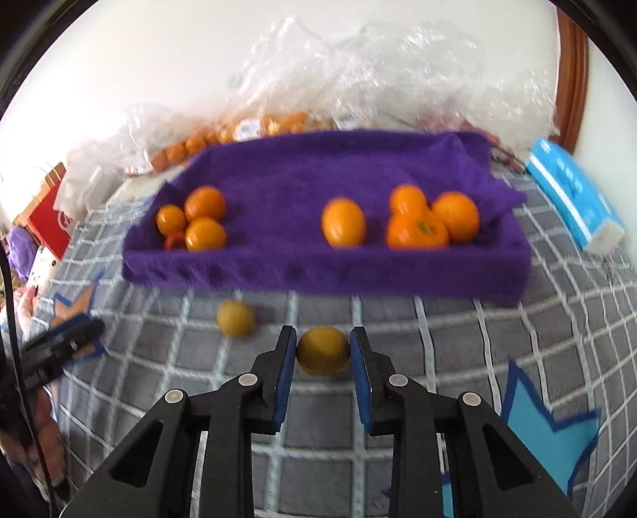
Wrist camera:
Query: What's the camera's distance to the point at (387, 74), in mm? No need to be exact.
Result: 234 millimetres
Query: Under 40 millimetres from the camera, the point at (246, 406)?
Result: no
Query: Camera-to-point at (460, 313) range, in mm? No need to be exact.
Result: 141 millimetres
Query: The point at (202, 427) is it farther from camera than the point at (321, 457)?
Result: no
Query: What depth does the camera see the point at (378, 233) at, in mm? No need to be exact.
Result: 189 millimetres
Query: If I drew a straight line from the point at (202, 427) to the point at (387, 74), how long would it be, in mm? No need to be exact.
Result: 372 millimetres
Query: Is the point at (356, 219) at less than 300 millimetres from the camera?
Result: yes
